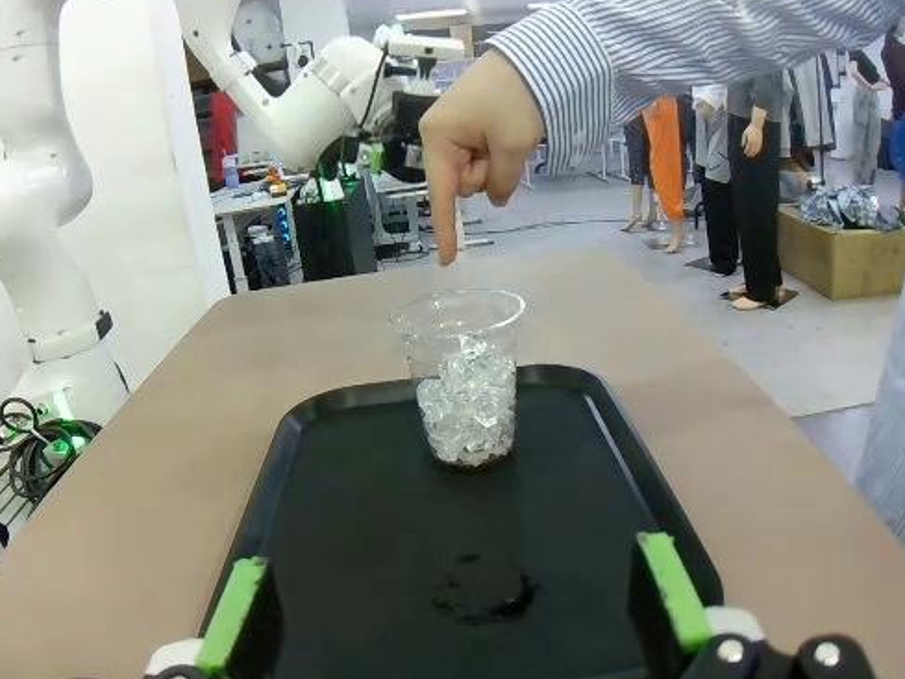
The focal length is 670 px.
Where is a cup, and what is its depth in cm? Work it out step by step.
Position in the image: (459, 372)
Edge pixels: (461, 291), (461, 465)
Size in pixels = 465 − 291 = 174 px
Physical size ≈ 11.5 cm
Depth = focal length × physical size ÷ size in pixels = 670 × 11.5 ÷ 174 = 44.3 cm
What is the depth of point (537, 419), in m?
0.484
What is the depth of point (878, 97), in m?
3.869
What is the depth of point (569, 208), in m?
5.188
